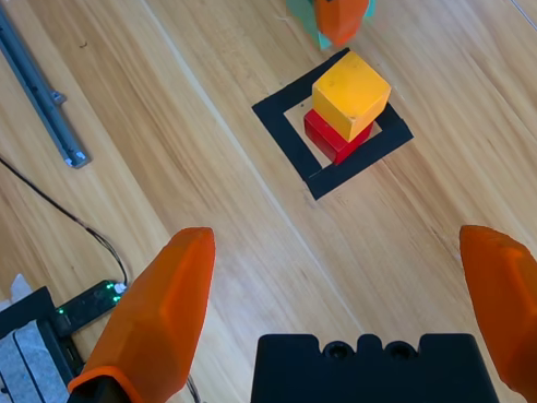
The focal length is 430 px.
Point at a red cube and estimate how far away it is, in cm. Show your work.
Location: (324, 137)
Opposite edges: (305, 133), (360, 144)
Size in the image = sqrt((360 - 305)^2 + (144 - 133)^2) = 56 px
True size ≈ 4.7 cm
Distance = focal length * true size / size in the image = 430 * 4.7 / 56 = 36.1 cm
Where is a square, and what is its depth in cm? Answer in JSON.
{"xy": [319, 178], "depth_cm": 36.7}
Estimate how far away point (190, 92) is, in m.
0.380
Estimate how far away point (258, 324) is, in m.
0.348
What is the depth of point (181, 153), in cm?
37.1
